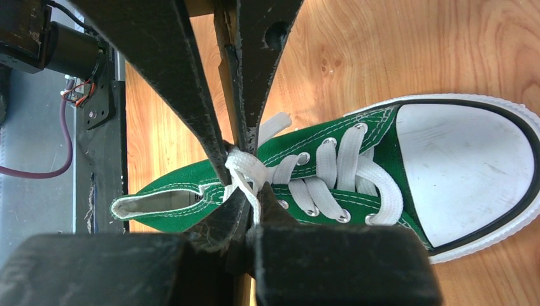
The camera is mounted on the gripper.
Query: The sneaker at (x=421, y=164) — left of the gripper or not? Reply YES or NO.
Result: NO.
